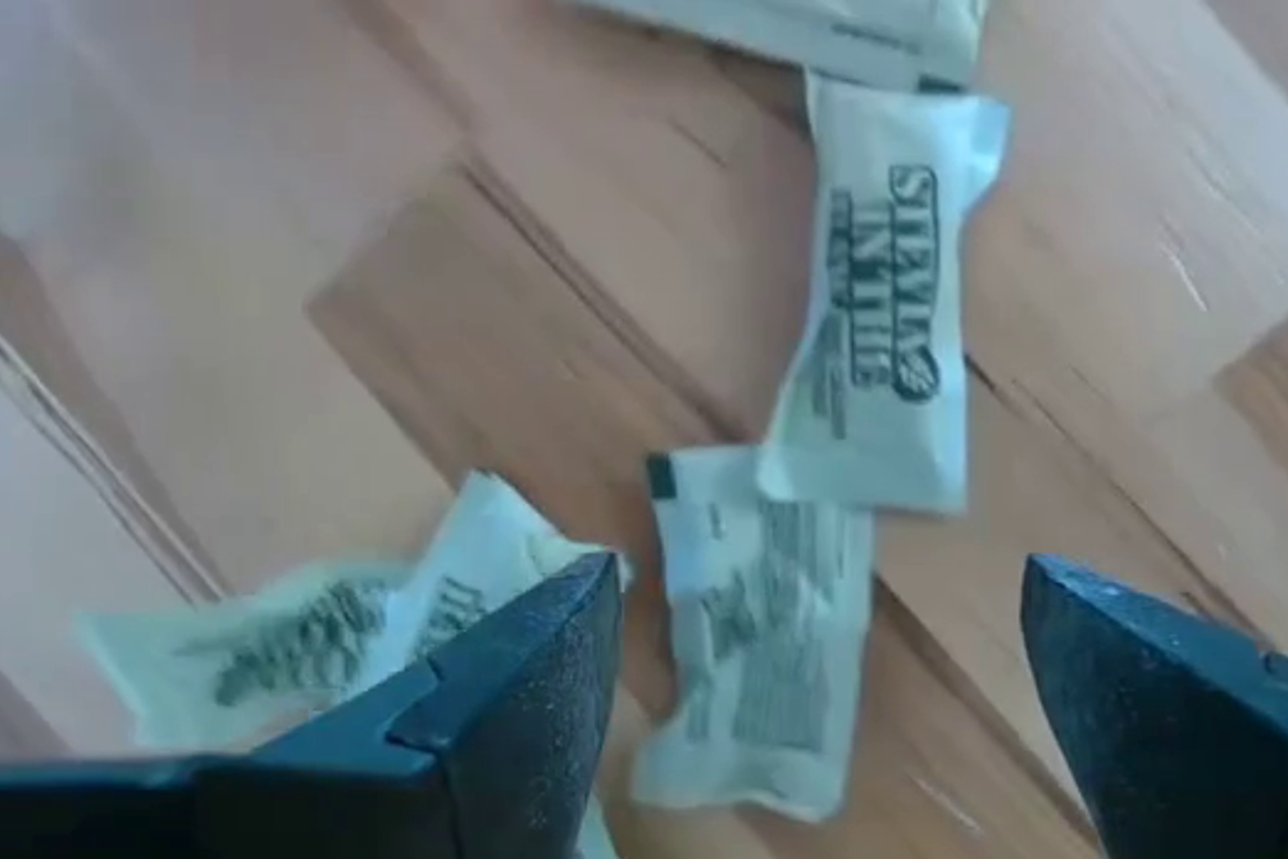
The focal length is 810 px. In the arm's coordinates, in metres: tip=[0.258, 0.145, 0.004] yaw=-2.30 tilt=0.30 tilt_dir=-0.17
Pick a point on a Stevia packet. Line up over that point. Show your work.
Stevia packet: at (758, 628)
Going straight down, the gripper lands at: (838, 559)
Offset right in the image: about -0.012 m
Offset up in the image: about -0.012 m
Image right, in the arm's axes = (cos(yaw), sin(yaw)) = (cos(-2.30), sin(-2.30)) = (-0.666, -0.746)
Image up, in the arm's axes = (-sin(yaw), cos(yaw)) = (0.746, -0.666)
Move = offset right * image right + offset up * image up = -0.012 * (-0.666, -0.746) + (-0.012) * (0.746, -0.666) = (-0.001, 0.017) m
Target = tip + move = (0.258, 0.145) + (-0.001, 0.017) = (0.257, 0.162) m
Length of the move = sqrt((-0.001)^2 + 0.017^2) = 0.017 m
Lined up before the move (within 0.02 m)? 0.017 < 0.02, so yes
